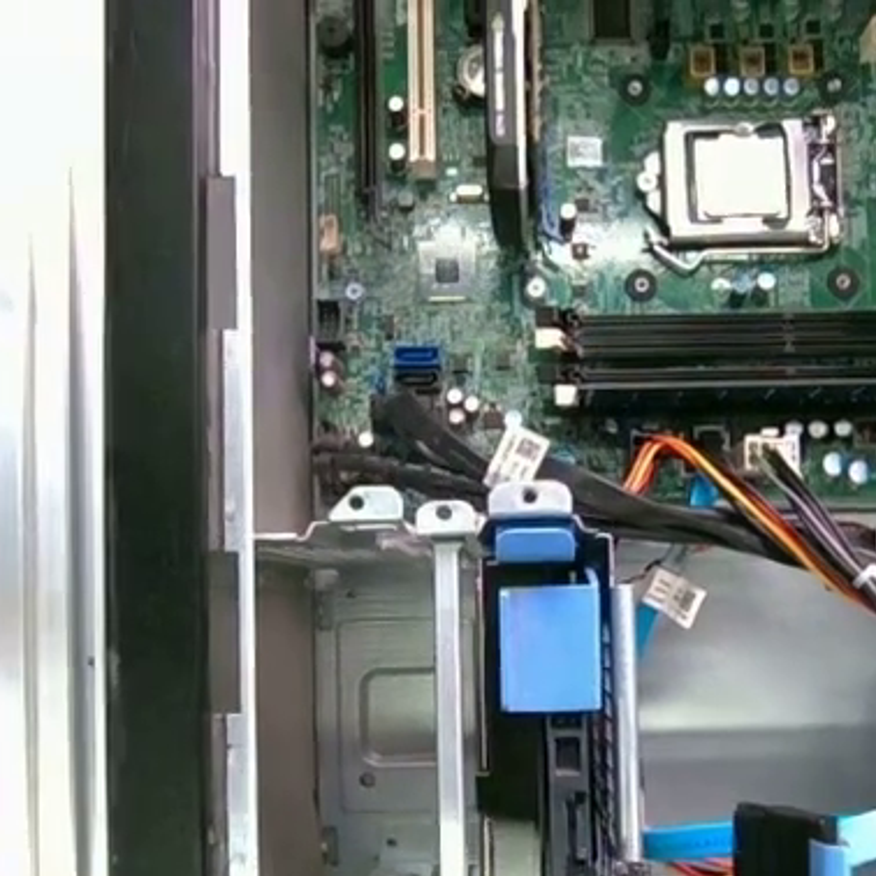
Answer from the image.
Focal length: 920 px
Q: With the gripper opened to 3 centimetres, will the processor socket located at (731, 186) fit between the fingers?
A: No.
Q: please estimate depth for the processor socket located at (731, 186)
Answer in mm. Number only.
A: 334
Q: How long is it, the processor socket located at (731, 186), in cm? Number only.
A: 7.3
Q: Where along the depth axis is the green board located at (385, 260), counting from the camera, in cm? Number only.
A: 33.6
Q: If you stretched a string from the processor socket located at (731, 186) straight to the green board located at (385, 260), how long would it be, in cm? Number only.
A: 12.9
